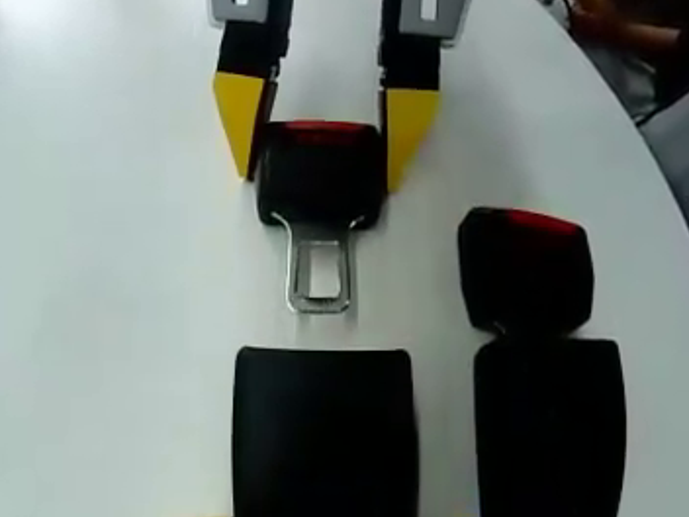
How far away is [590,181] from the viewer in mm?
216

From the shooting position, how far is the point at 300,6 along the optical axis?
0.282 meters

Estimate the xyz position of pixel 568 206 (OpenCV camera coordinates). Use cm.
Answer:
(12.2, -3.2, 20.2)

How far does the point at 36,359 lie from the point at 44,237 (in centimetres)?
6.2

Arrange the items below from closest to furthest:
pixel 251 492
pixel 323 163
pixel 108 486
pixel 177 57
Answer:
pixel 251 492 < pixel 108 486 < pixel 323 163 < pixel 177 57

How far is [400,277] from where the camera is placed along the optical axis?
0.550 ft

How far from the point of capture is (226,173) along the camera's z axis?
0.612 ft

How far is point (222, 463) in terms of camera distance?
0.124 m

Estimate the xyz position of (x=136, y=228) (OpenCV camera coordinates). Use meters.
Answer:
(-0.092, -0.016, 0.168)

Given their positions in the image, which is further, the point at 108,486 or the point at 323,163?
the point at 323,163

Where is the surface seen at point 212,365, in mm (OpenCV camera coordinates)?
(-48, 38, 141)

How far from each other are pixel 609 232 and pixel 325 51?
20.1 cm

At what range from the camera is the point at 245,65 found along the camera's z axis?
15.7 cm

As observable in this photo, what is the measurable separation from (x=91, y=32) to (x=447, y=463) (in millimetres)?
387

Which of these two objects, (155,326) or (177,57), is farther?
(177,57)

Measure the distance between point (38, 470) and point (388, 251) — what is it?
0.170m

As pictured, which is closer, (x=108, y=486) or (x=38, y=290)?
(x=108, y=486)

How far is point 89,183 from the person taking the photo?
17.9 cm

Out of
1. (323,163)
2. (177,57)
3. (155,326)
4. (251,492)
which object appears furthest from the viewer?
(177,57)

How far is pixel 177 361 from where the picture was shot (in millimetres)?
141

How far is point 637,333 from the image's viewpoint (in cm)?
16.9

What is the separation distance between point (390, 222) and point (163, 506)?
0.477ft

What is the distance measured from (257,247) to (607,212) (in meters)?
0.194
